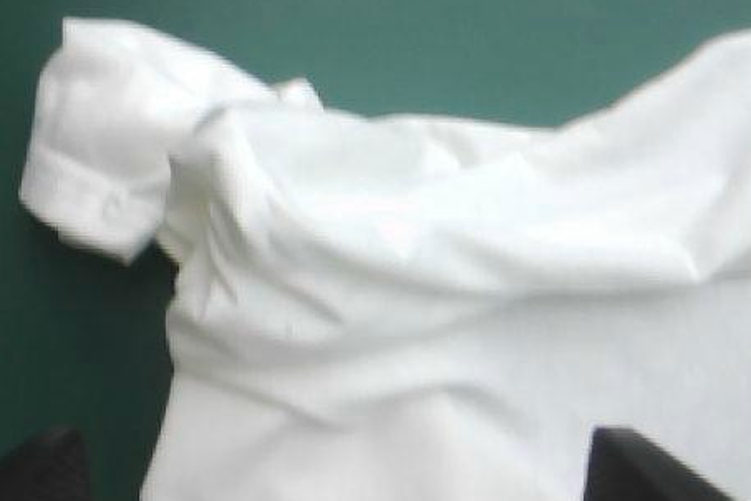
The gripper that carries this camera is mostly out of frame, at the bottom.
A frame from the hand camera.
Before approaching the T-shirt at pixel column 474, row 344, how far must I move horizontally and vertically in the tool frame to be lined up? right: 5.4 cm; down: 6.8 cm
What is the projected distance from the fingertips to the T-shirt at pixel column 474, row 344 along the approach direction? 18.5 cm
